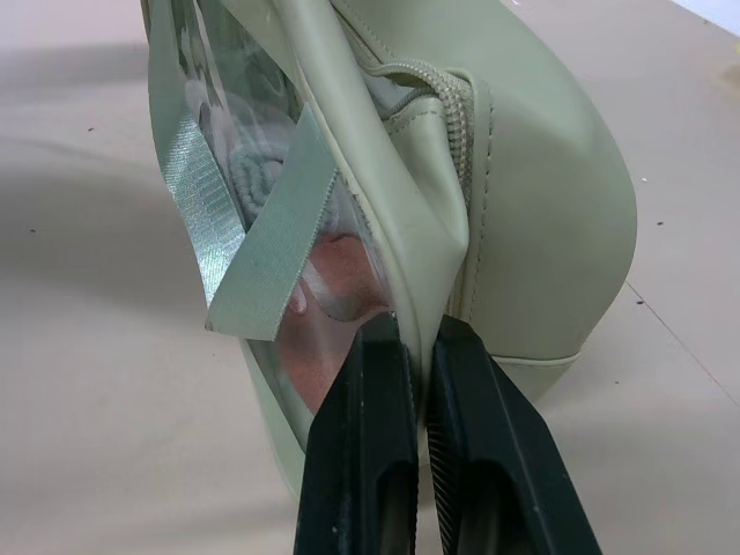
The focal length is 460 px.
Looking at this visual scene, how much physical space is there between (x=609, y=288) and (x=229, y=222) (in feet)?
0.46

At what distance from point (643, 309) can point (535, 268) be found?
17.5 centimetres

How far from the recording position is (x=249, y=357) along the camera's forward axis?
206mm

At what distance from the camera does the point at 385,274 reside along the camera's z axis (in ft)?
0.25

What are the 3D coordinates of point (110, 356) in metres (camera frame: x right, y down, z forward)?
(-0.113, 0.035, 0.202)

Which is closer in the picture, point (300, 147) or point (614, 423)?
point (300, 147)

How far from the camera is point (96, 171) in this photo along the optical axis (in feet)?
0.92

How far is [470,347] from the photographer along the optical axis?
2.87 inches

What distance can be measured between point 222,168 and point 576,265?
0.15 metres

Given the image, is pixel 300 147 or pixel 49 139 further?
pixel 49 139

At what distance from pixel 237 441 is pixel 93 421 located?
6.0 centimetres

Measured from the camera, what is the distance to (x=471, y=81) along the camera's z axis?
0.297 ft

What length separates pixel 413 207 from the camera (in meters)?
0.08

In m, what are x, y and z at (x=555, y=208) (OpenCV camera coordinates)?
(0.043, -0.015, 0.102)

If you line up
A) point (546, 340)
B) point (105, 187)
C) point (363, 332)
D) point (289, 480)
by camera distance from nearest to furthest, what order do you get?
point (363, 332)
point (546, 340)
point (289, 480)
point (105, 187)

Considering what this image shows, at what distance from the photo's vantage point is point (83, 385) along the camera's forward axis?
0.632 feet

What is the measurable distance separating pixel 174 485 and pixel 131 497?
1.5cm

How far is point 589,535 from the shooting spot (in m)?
0.06

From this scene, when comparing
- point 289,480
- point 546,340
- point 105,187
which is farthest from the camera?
point 105,187

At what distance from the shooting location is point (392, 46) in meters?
0.10

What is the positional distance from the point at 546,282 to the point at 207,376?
0.491 ft

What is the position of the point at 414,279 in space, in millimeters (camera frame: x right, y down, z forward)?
(8, 0, 75)

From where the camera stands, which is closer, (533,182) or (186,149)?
(533,182)
